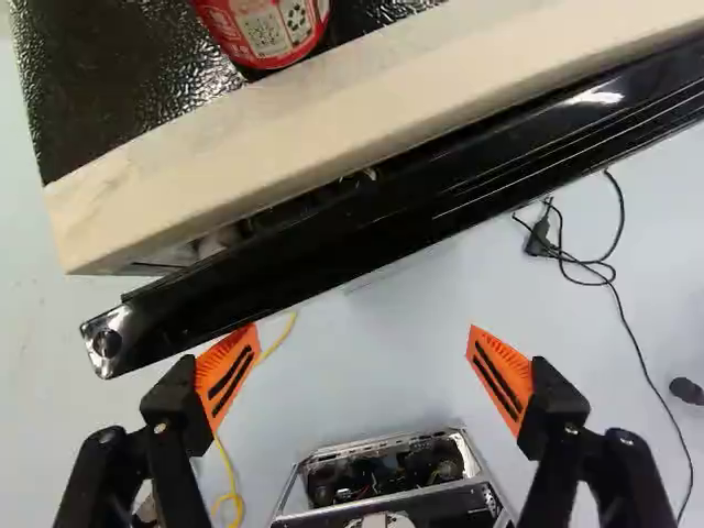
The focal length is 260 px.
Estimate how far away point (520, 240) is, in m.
0.902
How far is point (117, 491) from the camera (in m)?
0.096
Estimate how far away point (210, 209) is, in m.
0.132
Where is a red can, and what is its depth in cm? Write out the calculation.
Pixel: (262, 33)
Edge pixels: (212, 34), (322, 34)
Apparent span = 322 - 212 = 110 px
Physical span ≈ 4.9 cm
Distance from the camera = focal length × physical span / apparent span = 260 × 4.9 / 110 = 11.6 cm
